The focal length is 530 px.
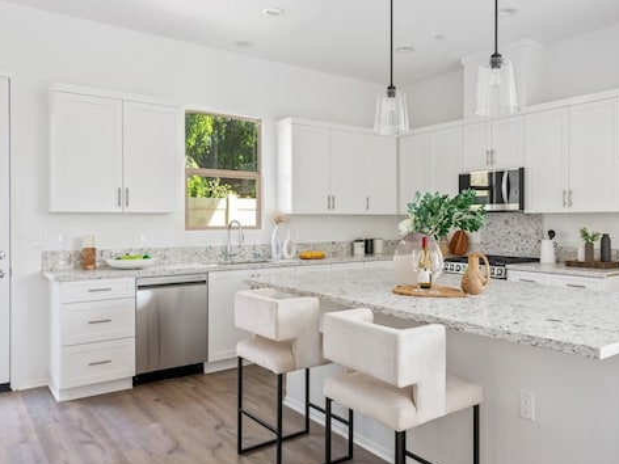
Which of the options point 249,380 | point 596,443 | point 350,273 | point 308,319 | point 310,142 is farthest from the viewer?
point 310,142

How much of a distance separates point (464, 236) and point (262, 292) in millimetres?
3059

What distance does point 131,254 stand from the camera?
471cm

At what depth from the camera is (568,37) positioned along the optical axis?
15.3ft

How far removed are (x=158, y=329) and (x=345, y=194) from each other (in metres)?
2.50

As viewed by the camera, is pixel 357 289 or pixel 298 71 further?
pixel 298 71

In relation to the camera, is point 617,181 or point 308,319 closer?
point 308,319

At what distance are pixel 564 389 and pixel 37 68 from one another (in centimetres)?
442

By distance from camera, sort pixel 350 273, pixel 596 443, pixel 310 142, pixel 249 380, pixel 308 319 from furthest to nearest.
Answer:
pixel 310 142 → pixel 249 380 → pixel 350 273 → pixel 308 319 → pixel 596 443

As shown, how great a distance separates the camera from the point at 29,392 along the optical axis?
13.7 ft

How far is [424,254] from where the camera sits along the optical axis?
2.73 meters

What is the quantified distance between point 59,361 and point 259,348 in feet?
6.58

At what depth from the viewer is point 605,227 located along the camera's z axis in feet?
14.4

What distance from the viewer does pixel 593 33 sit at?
453cm

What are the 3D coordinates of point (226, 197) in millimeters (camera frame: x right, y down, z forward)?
(-827, -346, 5376)

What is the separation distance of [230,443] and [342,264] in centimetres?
260

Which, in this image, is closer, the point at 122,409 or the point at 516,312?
the point at 516,312

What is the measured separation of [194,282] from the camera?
14.7ft

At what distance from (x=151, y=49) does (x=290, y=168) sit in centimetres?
166

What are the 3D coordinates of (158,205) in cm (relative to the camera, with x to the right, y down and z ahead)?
(-130, -23, 468)

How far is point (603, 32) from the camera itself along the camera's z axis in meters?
4.46

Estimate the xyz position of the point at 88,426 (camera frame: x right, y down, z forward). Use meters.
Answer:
(-1.39, 1.24, 3.42)

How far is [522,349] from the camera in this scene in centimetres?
207
